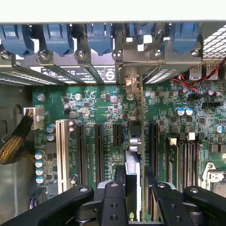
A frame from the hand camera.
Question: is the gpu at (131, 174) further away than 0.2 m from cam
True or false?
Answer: False

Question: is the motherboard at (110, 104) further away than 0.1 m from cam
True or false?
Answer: True

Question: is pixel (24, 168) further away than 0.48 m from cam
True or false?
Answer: False

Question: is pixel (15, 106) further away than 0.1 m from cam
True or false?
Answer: True

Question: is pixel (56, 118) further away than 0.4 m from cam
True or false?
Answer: False

